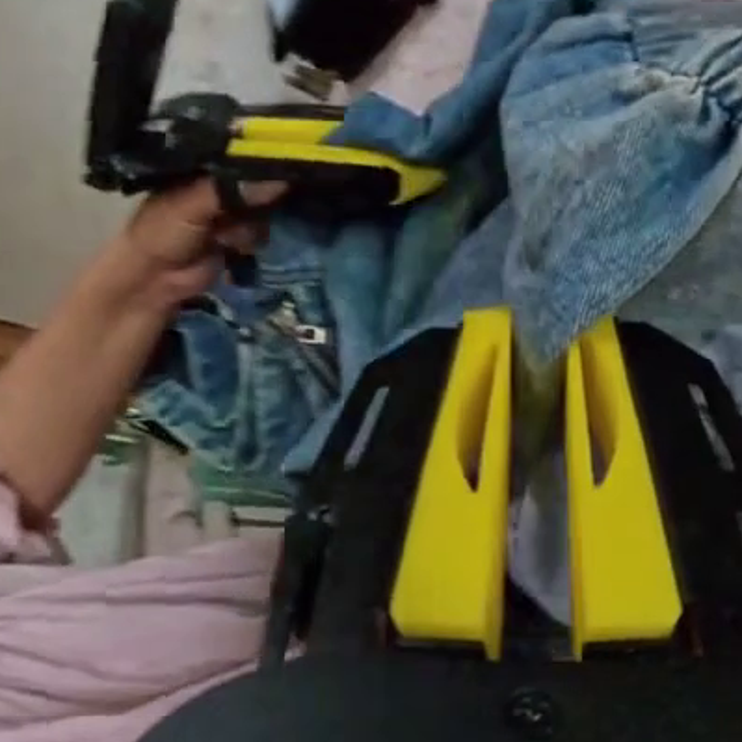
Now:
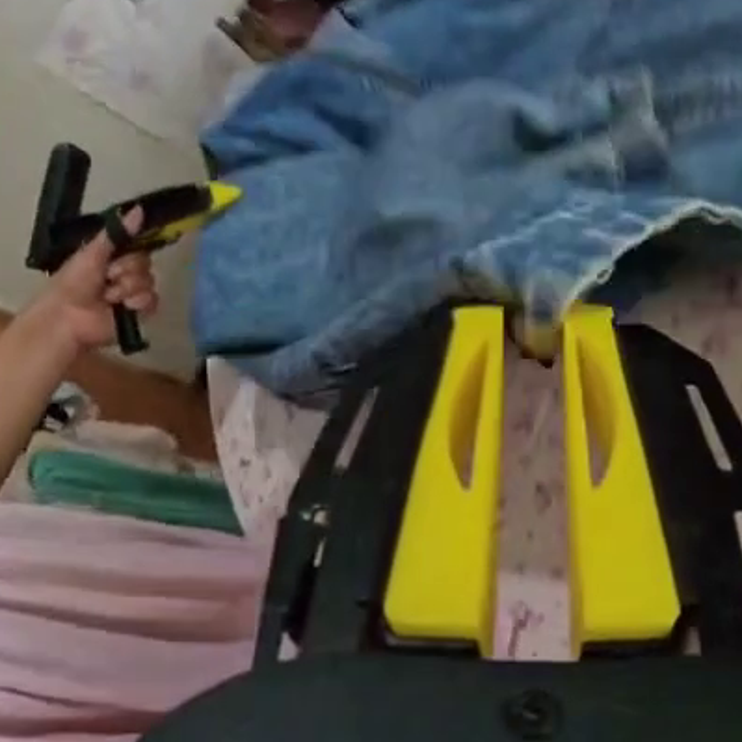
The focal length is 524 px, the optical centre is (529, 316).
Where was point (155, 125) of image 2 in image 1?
hidden
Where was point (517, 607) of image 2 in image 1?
hidden
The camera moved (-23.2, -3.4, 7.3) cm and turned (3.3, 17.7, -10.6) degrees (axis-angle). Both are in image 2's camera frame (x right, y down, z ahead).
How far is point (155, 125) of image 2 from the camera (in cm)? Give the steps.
Match in image 1: hidden, so can't triangulate
Estimated depth ≈ 159.8 cm
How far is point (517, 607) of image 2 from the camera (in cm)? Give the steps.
Match in image 1: hidden, so can't triangulate
Estimated depth ≈ 27.3 cm
